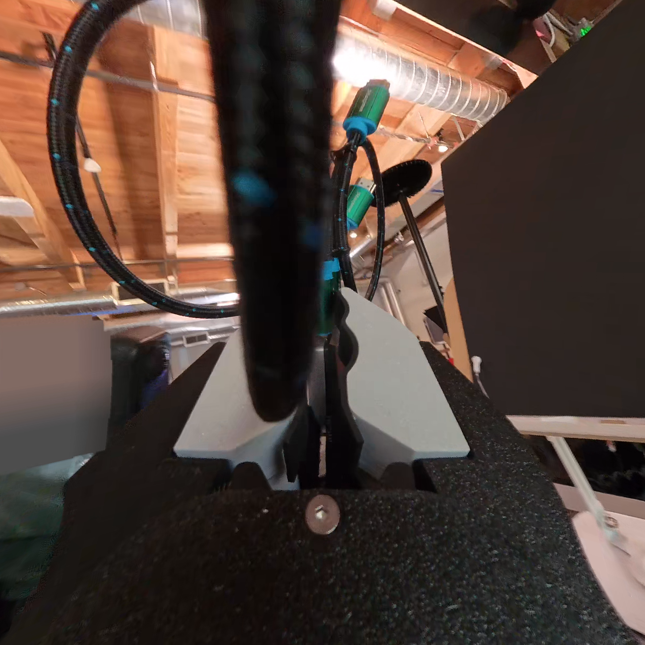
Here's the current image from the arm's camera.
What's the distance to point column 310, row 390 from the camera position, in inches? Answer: 4.5 in
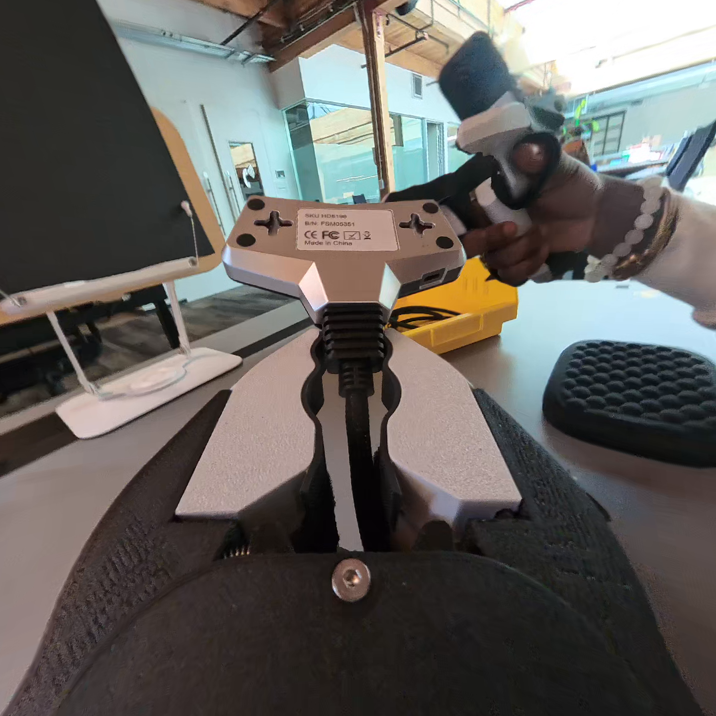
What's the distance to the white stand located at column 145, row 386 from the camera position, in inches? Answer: 18.2 in
